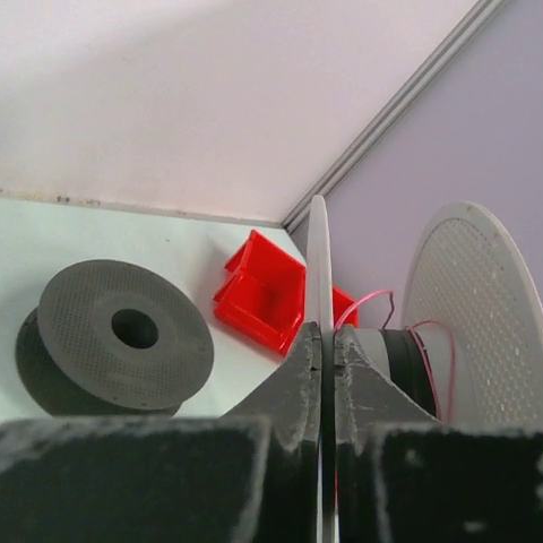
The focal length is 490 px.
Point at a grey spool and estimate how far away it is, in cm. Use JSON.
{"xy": [121, 325], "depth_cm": 54.9}
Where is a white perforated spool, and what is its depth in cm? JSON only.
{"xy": [471, 289], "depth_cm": 17.4}
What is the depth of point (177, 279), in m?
0.746
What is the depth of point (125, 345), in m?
0.517
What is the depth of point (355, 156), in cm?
104.6
